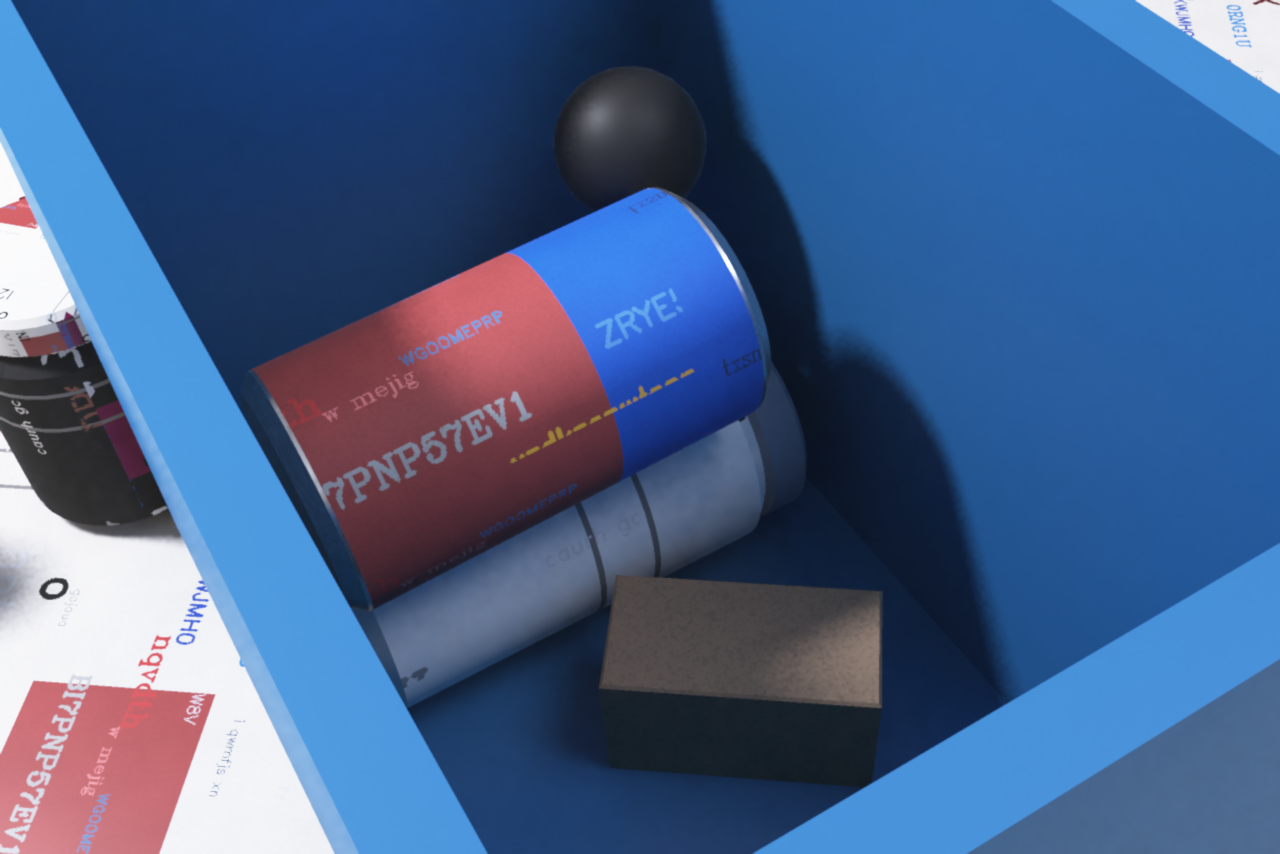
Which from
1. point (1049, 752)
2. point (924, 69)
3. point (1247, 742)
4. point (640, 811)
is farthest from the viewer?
point (640, 811)

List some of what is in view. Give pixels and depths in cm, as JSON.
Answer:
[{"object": "can", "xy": [510, 392], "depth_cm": 34.9}, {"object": "ball", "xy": [628, 137], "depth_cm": 39.7}]

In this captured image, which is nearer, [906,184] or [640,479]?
[906,184]

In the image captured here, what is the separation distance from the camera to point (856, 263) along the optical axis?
15.87 inches

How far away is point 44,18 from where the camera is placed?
1.151 feet

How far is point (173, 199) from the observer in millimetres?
400

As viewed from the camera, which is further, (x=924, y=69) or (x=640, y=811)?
(x=640, y=811)

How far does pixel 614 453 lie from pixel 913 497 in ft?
0.356

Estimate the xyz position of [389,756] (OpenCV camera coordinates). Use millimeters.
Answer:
(-31, 41, 186)

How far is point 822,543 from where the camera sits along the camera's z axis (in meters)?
0.476

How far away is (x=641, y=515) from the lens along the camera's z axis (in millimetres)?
420

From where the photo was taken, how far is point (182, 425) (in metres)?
0.226

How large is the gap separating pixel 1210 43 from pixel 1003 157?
1.254 feet

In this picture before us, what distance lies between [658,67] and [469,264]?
8.5cm

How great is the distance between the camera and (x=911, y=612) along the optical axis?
45.6 centimetres

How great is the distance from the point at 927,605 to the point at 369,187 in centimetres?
20.8

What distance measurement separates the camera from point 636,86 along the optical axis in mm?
401

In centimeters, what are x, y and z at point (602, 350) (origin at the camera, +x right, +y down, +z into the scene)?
(-0.9, -1.8, 35.6)
